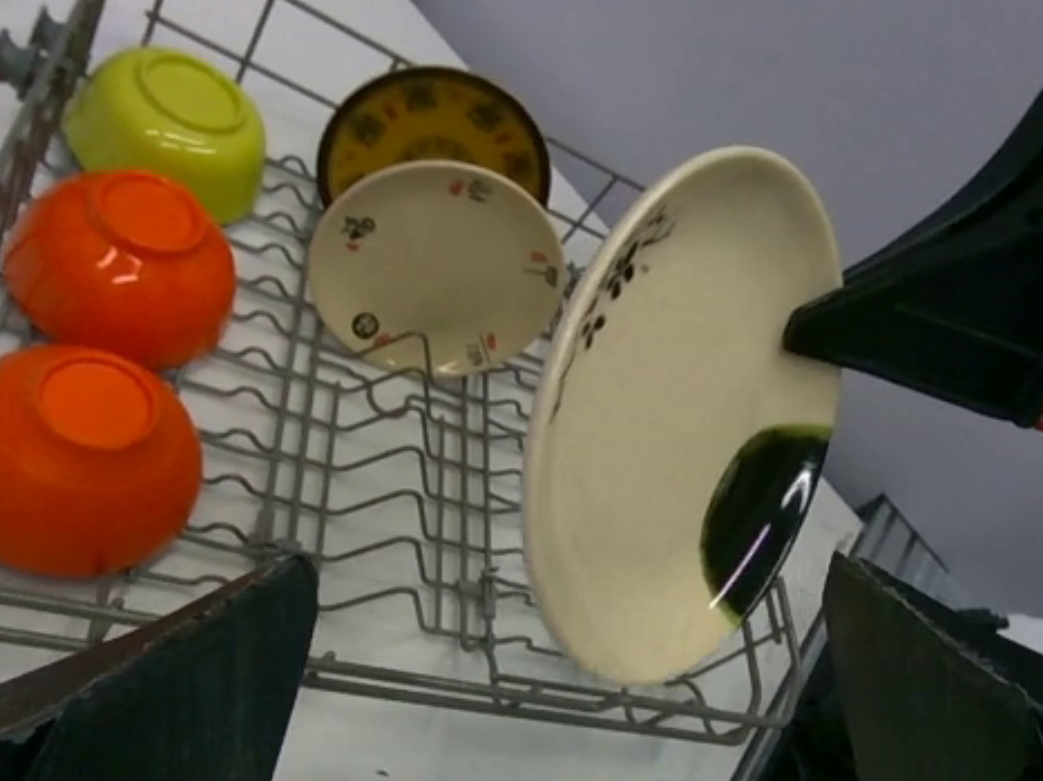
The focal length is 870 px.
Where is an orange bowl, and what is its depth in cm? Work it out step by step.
Position in the image: (61, 458)
Edges: (60, 346), (60, 576)
Size in the image = 576 − 346 = 230 px
Actual size ≈ 9.8 cm
Distance from the camera = focal length × actual size / size in the image = 870 × 9.8 / 230 = 37.1 cm
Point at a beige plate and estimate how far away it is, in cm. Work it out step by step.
Position in the image: (432, 253)
Edges: (308, 250), (561, 283)
Size in the image = √((561 − 308)² + (283 − 250)²) = 255 px
Actual size ≈ 14.9 cm
Distance from the camera = focal length × actual size / size in the image = 870 × 14.9 / 255 = 50.8 cm
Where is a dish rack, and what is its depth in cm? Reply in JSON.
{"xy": [342, 460], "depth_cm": 50.3}
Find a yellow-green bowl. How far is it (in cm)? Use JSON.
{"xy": [155, 108], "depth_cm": 47.4}
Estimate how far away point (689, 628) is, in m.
0.264
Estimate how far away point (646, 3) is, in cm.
75.2
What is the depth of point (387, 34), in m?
0.747
